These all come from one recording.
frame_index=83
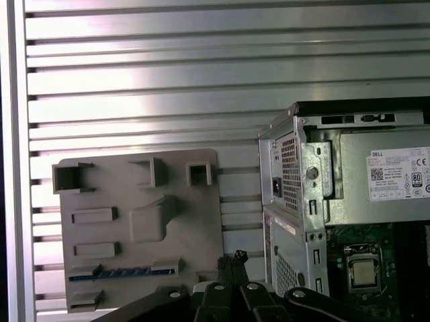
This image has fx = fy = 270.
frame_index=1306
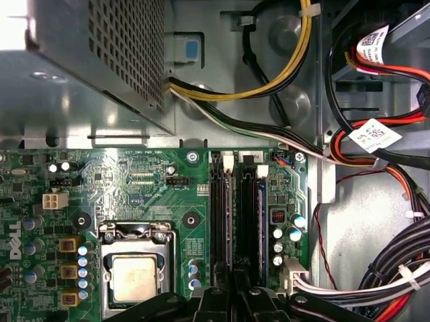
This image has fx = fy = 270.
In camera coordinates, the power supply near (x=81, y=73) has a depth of 55 mm.
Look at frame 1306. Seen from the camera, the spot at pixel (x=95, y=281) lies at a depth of 181 mm.
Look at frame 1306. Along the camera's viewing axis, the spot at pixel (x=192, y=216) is 182 mm out.
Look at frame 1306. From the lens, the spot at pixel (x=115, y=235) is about 178 mm away.
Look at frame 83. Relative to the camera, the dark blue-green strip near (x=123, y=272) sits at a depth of 346 mm.
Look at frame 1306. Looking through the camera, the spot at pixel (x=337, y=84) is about 187 mm away.
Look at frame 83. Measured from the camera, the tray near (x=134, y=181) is 364 mm away.
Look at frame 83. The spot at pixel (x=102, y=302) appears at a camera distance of 360 mm.
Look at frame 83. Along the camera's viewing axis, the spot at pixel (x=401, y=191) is 221 mm out.
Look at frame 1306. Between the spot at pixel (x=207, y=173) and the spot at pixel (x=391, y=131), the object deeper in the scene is the spot at pixel (x=207, y=173).
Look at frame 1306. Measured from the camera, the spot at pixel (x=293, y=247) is 178 mm away.
